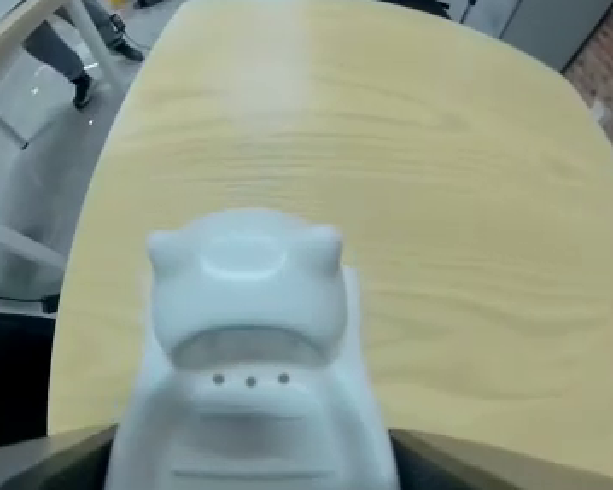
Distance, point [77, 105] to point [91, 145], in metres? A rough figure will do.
0.33 m
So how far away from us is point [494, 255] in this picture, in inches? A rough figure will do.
6 in
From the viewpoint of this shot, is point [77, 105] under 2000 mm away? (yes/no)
yes
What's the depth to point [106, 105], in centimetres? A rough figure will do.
105 cm
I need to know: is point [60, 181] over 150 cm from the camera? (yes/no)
no
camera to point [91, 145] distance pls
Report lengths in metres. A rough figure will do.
0.95 m
